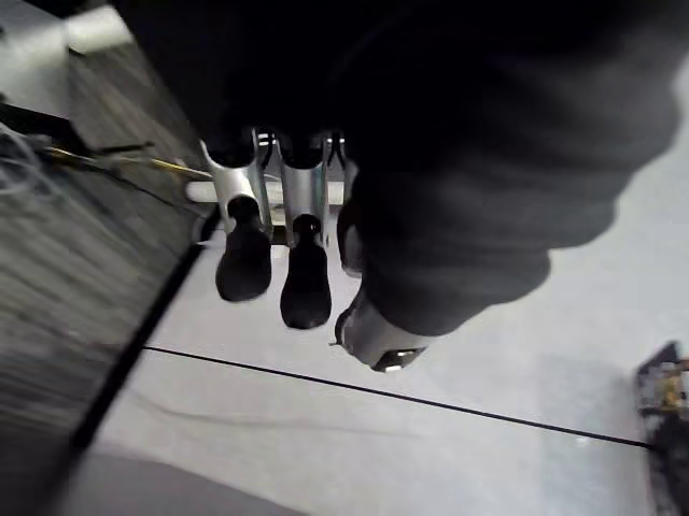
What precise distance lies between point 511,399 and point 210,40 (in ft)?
1.690

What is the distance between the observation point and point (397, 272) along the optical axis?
6.8cm

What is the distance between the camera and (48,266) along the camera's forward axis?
23.70 inches

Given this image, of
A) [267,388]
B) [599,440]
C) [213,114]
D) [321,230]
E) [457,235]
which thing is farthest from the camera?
[267,388]

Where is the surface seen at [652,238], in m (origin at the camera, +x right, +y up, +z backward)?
(0.491, 0.049, -0.539)

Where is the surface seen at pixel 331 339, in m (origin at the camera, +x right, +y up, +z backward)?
(-0.040, -0.123, -0.561)

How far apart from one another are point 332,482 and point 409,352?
17.22 inches

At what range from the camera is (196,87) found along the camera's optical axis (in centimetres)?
7.4

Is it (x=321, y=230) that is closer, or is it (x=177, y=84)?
(x=177, y=84)

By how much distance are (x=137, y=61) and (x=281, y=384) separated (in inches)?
32.63

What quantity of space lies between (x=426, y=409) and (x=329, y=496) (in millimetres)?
173

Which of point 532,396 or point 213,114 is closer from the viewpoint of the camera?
point 213,114

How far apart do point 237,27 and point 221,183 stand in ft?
0.198

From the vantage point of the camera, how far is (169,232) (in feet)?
2.685

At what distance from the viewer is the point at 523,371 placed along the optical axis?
18.56 inches

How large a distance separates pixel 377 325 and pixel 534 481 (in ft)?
1.497

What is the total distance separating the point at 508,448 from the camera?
1.395 ft

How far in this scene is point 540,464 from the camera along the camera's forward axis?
0.410 m

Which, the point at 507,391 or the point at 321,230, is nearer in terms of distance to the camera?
the point at 321,230

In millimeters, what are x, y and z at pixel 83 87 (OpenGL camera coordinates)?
(-559, 372, -669)

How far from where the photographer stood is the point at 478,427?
0.445 metres

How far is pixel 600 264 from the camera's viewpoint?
1.745ft

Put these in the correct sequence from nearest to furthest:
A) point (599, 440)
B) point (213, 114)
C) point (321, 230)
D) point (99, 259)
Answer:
point (213, 114) < point (321, 230) < point (599, 440) < point (99, 259)
